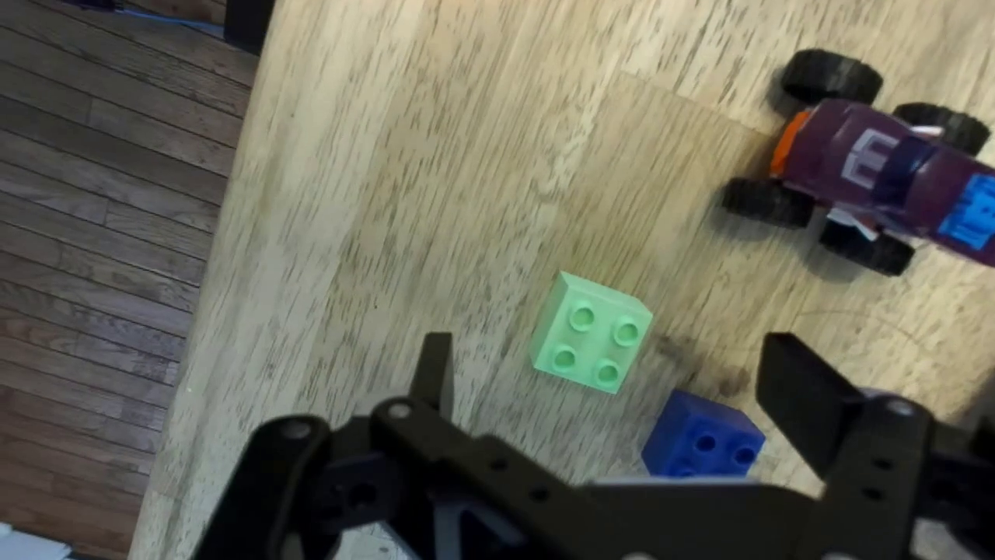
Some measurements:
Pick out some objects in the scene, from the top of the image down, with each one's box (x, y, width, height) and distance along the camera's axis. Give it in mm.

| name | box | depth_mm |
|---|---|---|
| purple toy monster truck | [722, 50, 273, 225] | 157 |
| light green toy block | [529, 271, 123, 123] | 191 |
| blue toy block | [642, 390, 123, 88] | 205 |

